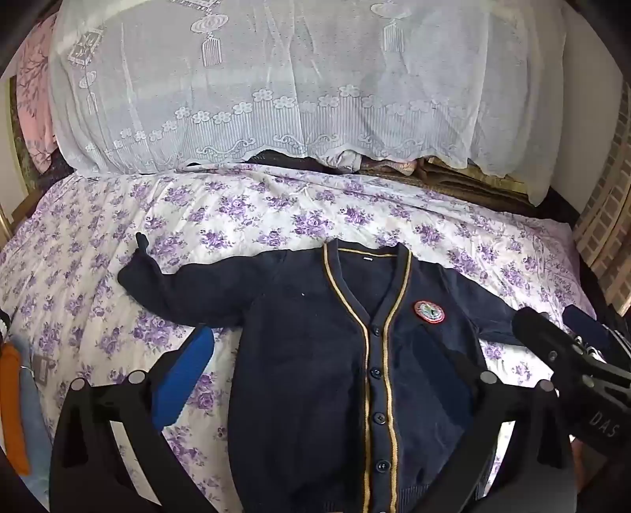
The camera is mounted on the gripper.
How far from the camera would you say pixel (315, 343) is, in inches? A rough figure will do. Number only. 11
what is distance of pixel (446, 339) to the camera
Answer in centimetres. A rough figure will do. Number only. 28
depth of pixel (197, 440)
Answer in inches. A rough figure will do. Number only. 7
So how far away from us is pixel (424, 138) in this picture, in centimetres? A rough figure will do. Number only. 51
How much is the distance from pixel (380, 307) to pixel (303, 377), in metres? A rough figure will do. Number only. 0.15
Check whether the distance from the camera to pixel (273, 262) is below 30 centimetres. No
